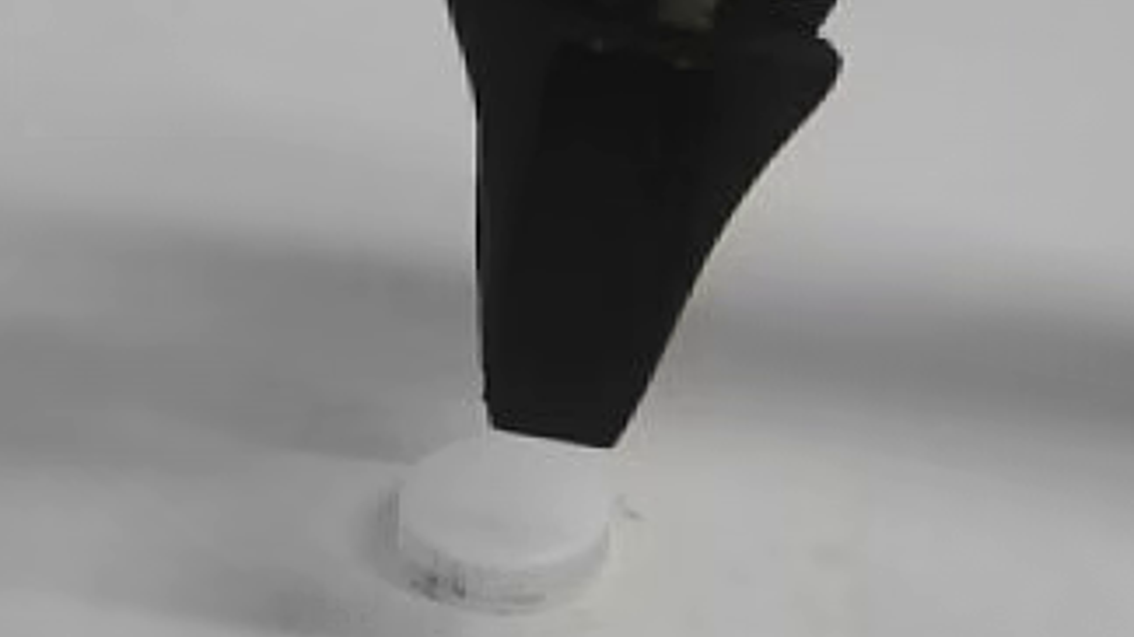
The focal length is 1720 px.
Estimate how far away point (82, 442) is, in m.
0.324
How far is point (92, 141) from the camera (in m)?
0.414
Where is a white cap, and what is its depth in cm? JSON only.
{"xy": [498, 512], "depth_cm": 31.1}
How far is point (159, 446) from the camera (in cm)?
32.6
